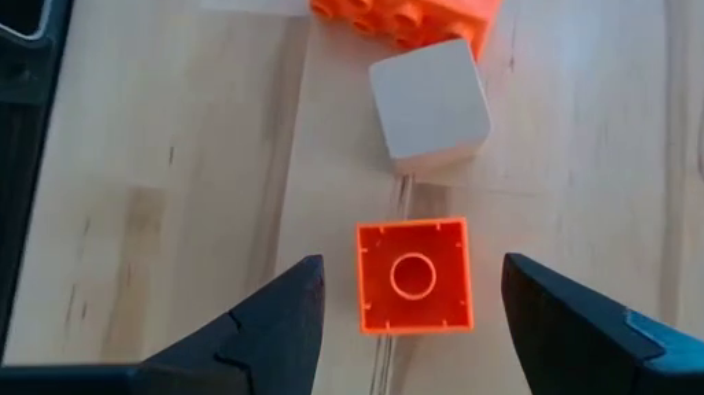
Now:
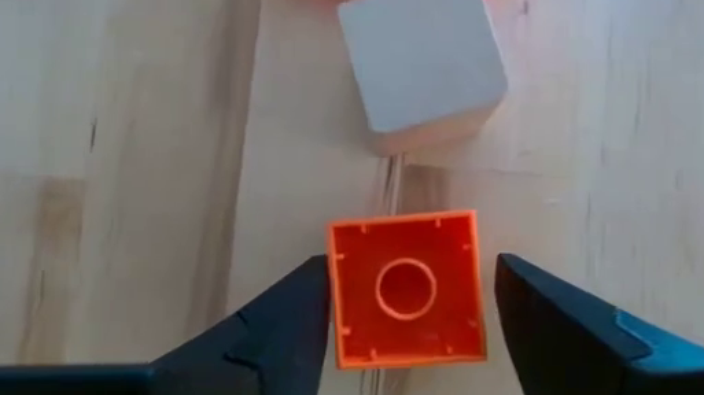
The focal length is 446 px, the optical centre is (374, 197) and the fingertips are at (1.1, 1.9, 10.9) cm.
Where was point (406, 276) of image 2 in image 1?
[414, 266]
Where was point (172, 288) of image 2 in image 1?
[229, 274]
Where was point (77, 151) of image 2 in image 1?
[158, 167]
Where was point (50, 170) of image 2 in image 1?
[137, 181]
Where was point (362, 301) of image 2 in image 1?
[380, 284]
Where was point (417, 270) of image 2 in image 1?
[422, 262]
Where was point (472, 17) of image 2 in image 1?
[465, 78]
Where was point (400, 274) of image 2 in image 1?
[409, 265]
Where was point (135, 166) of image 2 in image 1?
[203, 180]
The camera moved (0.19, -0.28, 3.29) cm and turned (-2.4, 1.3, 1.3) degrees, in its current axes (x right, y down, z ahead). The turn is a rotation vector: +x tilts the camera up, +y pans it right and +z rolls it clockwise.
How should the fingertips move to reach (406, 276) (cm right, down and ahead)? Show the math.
Same point in image 1: (414, 266)
Lens distortion: small
Without the rotation = (414, 266) rotated by (2.4, -1.3, -1.3) degrees = (405, 246)
Shift in y = 246 - 276 = -30 px
Pixels from centre = 246 - 197 = 49 px
Depth = (focal length × move down - pixels from centre × move ahead) / shift = (446 × (-0.28) - 49 × 3.29) / (-30) = (-124.88 - 161.21) / (-30) = -286.09 / (-30) = 9.5 cm
Right of the camera = (x - centre x) × depth / focal length = (406 - 374) × 9.5 / 446 = 0.7 cm
Down from the camera = (y - centre y) × depth / focal length = (276 - 197) × 9.5 / 446 = 1.7 cm
Offset = (right, down, depth) - fingertips = (0.7, 1.7, 9.5) - (1.1, 1.9, 10.9) = (-0.4, -0.2, -1.4) cm
Between the fingers? yes
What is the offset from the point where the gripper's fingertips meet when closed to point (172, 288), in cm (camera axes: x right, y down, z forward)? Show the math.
Same point in image 1: (229, 274)
Lens distortion: small
Without the rotation = (229, 274) rotated by (2.4, -1.3, -1.3) degrees = (220, 259)
Shift in x = 220 - 172 = 48 px
Pixels from centre = 220 - 374 = -154 px
Depth = (focal length × move right - pixels from centre × move ahead) / shift = (446 × 0.19 - (-154) × 3.29) / 48 = (84.74 - (-506.66)) / 48 = 591.4 / 48 = 12.3 cm
Right of the camera = (x - centre x) × depth / focal length = (172 - 374) × 12.3 / 446 = -5.6 cm
Down from the camera = (y - centre y) × depth / focal length = (288 - 197) × 12.3 / 446 = 2.5 cm
Offset = (right, down, depth) - fingertips = (-5.6, 2.5, 12.3) - (1.1, 1.9, 10.9) = (-6.7, 0.6, 1.4) cm
Between the fingers? no
